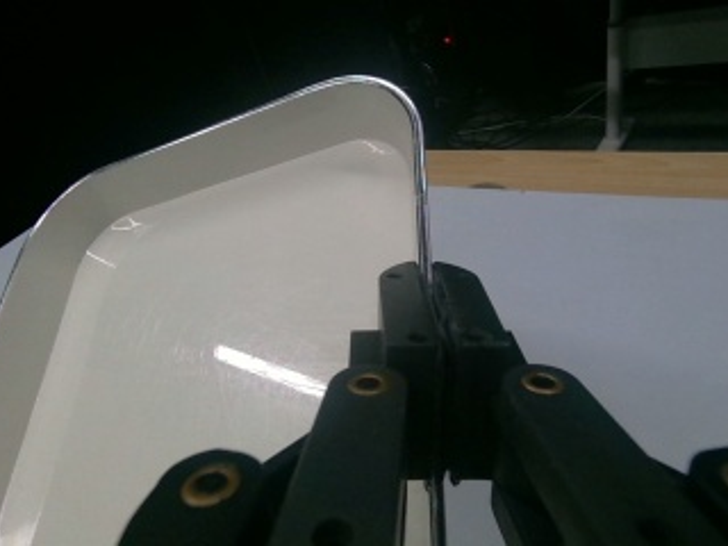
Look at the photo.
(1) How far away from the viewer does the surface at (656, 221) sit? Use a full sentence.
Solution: From where the picture was taken, the surface at (656, 221) is about 320 millimeters away.
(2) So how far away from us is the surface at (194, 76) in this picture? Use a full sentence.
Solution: The surface at (194, 76) appears at a camera distance of 1338 millimeters.
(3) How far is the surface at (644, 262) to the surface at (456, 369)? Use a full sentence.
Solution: Measured point to point, the surface at (644, 262) and the surface at (456, 369) are 271 millimeters apart.
